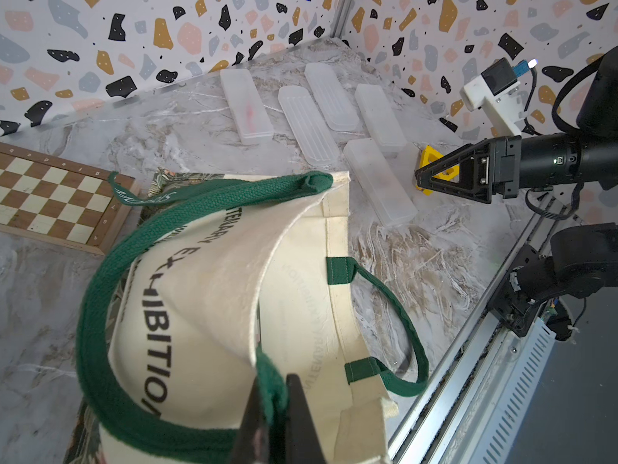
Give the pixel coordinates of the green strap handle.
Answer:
[96, 321]

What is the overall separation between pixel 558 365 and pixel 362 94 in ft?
2.14

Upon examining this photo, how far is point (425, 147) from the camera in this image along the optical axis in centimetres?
68.5

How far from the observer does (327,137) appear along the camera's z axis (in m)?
0.60

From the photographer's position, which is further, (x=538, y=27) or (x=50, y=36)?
(x=538, y=27)

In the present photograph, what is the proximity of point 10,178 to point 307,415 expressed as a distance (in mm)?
511

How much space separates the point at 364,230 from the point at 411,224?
107mm

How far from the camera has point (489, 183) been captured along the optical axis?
322 mm

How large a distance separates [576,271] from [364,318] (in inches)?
12.46

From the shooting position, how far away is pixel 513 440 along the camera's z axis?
1.334 feet

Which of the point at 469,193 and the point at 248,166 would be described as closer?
the point at 469,193

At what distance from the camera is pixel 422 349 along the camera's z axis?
0.42 m

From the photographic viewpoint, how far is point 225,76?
1.959 feet

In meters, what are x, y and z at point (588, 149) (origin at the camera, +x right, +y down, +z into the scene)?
(0.299, -0.083, 0.320)

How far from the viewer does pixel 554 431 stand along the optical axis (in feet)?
1.42

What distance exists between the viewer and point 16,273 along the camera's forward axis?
0.30 metres

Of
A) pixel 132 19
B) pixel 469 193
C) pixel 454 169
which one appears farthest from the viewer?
pixel 132 19

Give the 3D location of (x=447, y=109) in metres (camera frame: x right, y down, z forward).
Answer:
(0.379, -0.318, 0.783)
